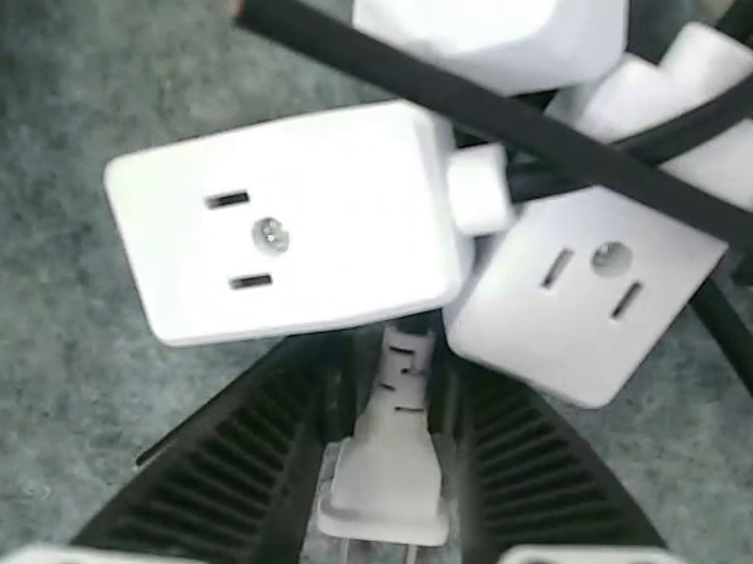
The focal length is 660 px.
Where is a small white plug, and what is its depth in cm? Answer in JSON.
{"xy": [309, 222], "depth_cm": 9.1}
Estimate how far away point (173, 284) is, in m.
0.097
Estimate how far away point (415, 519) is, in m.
0.118
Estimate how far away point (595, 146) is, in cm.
8.4
